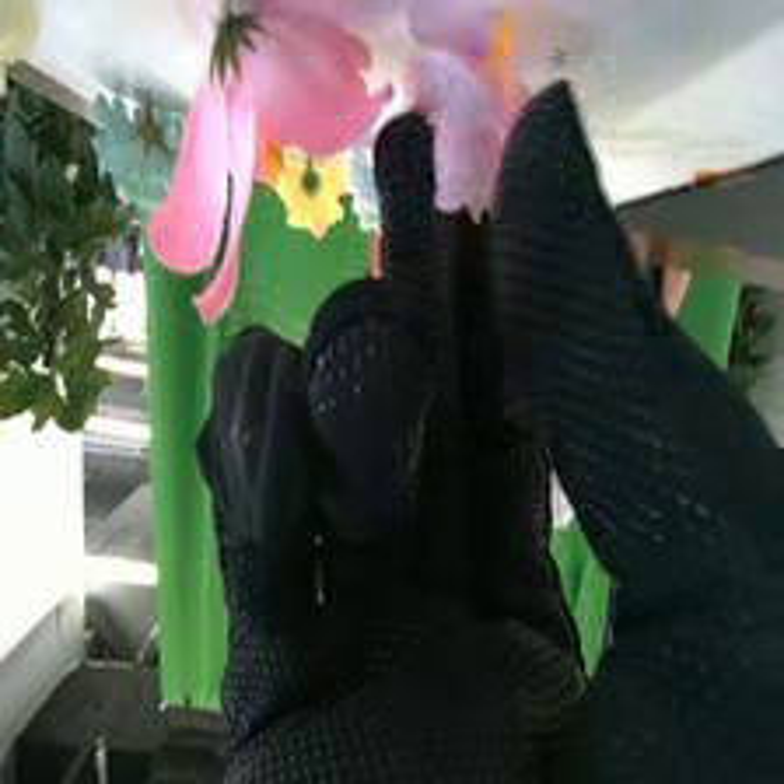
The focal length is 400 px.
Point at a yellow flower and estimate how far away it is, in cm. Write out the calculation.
Location: (313, 190)
Endpoints: (281, 197), (337, 197)
Span in pixels = 337 - 281 = 56 px
Real span: about 3.3 cm
Distance from the camera = focal length * real span / span in pixels = 400 * 3.3 / 56 = 23.6 cm
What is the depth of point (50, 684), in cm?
270.2
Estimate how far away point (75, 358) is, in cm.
220.3
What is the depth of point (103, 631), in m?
2.986
